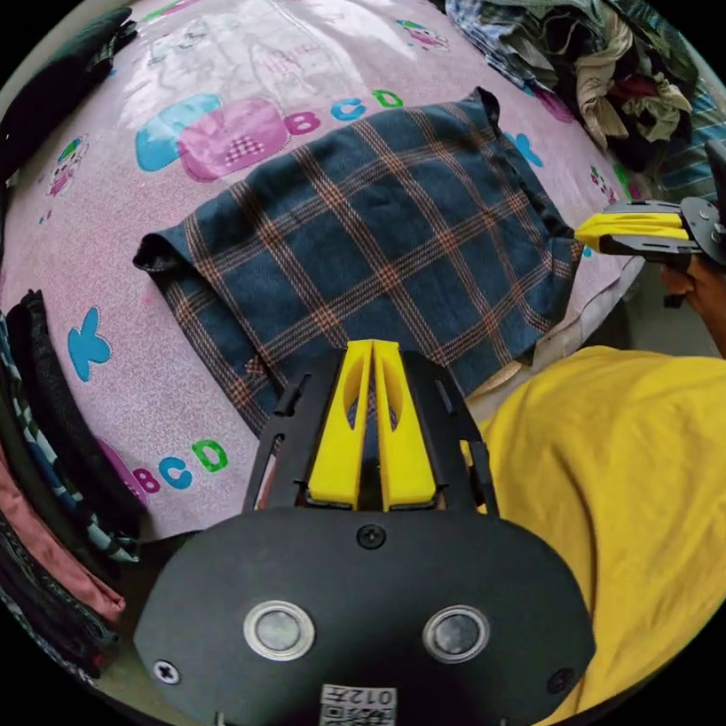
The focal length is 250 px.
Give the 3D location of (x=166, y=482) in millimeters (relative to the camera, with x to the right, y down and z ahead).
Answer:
(-232, 145, 223)

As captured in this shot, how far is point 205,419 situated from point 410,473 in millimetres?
239

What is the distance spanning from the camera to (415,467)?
70 millimetres

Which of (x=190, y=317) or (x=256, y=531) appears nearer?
(x=256, y=531)

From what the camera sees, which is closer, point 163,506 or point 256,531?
point 256,531

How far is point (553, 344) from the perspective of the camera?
29.6 centimetres

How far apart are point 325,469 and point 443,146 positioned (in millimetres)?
323

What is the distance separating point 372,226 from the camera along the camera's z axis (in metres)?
0.211

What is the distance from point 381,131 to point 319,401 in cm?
27.4

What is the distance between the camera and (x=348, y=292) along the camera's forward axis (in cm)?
22.3

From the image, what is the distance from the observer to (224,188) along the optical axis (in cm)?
19.8

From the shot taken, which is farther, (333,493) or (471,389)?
(471,389)

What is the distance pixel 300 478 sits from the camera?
0.215 feet

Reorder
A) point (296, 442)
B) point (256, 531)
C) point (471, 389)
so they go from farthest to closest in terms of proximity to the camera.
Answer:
point (471, 389)
point (296, 442)
point (256, 531)

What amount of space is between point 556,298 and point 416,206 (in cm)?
20.5

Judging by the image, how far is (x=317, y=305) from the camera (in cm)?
22.1

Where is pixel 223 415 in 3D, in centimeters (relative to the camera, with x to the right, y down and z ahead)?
(-14.1, 5.5, 22.7)

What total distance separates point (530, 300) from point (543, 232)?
0.349ft

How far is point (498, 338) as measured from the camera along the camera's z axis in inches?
9.77

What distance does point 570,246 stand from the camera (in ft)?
0.757

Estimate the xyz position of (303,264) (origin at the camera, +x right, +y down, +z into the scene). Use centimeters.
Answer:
(-5.5, -8.9, 21.2)

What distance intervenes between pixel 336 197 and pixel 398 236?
0.071m

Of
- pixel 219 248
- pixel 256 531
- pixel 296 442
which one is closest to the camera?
pixel 256 531
